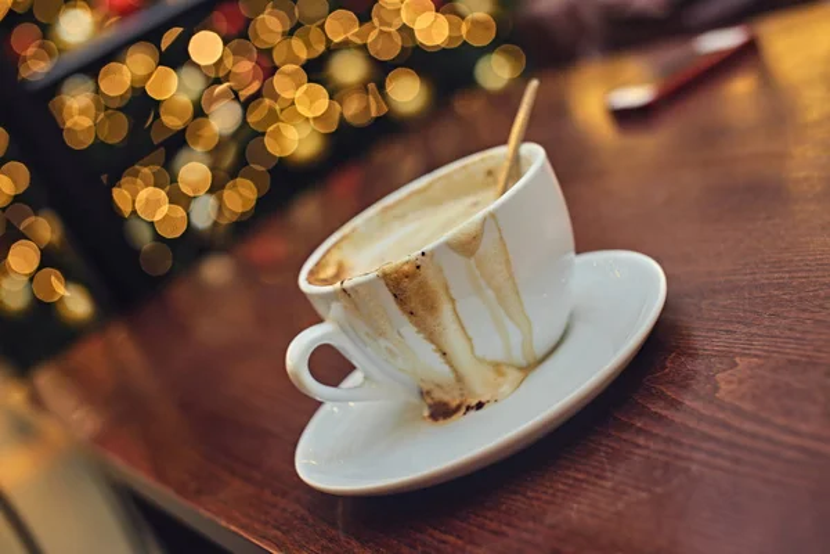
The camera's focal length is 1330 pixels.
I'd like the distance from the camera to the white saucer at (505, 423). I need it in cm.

48.0 cm

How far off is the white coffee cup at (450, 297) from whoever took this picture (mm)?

485 mm

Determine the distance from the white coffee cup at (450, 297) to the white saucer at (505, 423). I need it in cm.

5.0 cm

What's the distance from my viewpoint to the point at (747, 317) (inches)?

19.2 in

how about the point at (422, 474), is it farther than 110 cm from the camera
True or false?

False

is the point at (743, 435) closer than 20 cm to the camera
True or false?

False

